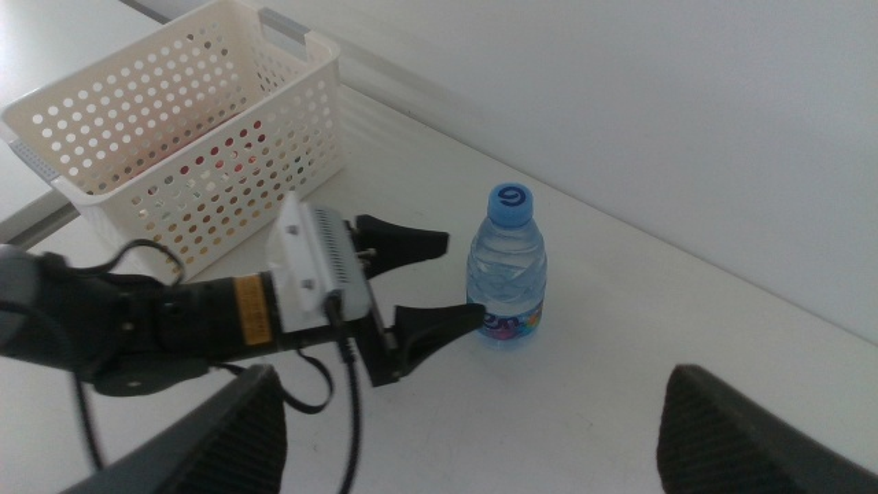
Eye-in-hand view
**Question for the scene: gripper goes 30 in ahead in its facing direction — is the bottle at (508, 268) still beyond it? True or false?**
False

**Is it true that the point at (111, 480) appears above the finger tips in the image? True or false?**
False

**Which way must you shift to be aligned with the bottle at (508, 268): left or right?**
right

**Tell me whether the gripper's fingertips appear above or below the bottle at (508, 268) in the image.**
Below

